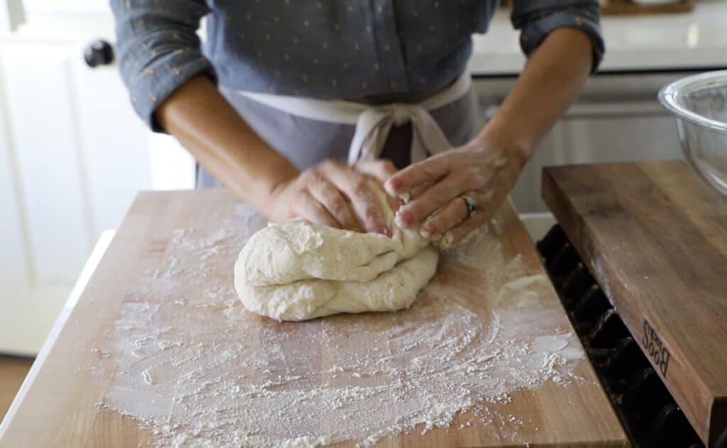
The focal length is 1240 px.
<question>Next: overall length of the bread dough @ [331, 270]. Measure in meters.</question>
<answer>0.24 meters.</answer>
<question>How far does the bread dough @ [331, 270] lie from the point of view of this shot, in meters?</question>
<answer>1.44 meters.</answer>
